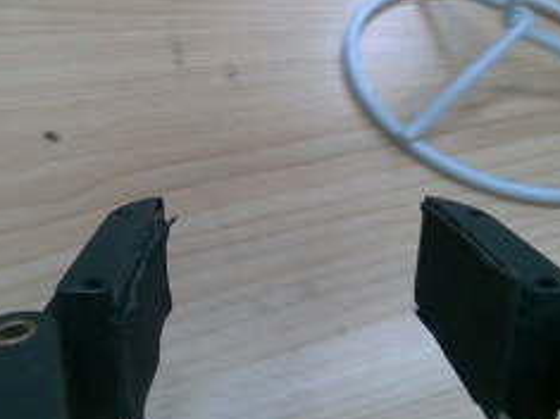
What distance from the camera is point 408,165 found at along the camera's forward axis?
20.1 centimetres

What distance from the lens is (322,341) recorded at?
15.6cm

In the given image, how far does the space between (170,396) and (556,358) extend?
3.92 inches

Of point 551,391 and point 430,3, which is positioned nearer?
point 551,391

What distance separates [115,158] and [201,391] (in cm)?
8.9

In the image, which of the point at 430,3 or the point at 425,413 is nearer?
the point at 425,413

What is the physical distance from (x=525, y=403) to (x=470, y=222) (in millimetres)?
30

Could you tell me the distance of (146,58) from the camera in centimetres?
21.5

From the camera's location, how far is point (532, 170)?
20.8 centimetres

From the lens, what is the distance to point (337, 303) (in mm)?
164

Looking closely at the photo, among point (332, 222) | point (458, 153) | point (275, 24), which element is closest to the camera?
point (332, 222)

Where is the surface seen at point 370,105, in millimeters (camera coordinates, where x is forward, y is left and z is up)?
(210, -36, 41)

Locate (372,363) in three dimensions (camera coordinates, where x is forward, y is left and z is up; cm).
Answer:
(15.5, -2.7, -4.5)

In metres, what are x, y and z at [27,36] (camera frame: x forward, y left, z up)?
(0.213, 0.108, 0.074)

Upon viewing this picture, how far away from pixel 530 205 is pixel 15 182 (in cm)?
18.5

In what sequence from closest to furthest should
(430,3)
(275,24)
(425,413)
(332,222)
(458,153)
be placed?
(425,413), (332,222), (458,153), (275,24), (430,3)

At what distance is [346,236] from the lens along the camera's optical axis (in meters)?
0.178

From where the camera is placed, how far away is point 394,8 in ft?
0.846

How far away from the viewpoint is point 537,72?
0.243 m

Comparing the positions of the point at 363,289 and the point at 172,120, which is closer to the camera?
the point at 363,289

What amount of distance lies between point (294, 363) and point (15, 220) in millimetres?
101

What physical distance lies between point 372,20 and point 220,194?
0.127 meters

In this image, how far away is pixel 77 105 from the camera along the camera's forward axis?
195 mm
